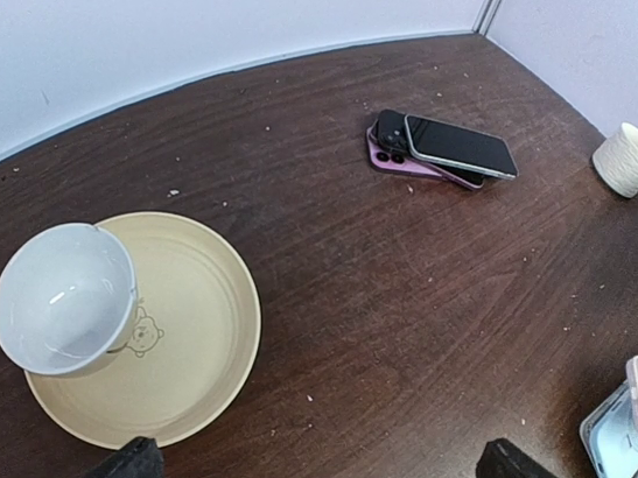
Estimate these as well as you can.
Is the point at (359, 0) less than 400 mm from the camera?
No
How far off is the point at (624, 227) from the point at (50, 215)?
About 746 mm
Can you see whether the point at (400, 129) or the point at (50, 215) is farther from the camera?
The point at (400, 129)
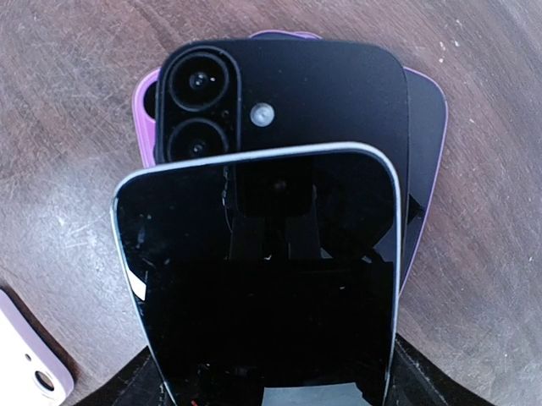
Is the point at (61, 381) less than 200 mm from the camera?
Yes
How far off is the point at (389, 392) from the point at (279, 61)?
About 107 mm
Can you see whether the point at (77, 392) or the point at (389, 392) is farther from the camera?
The point at (77, 392)
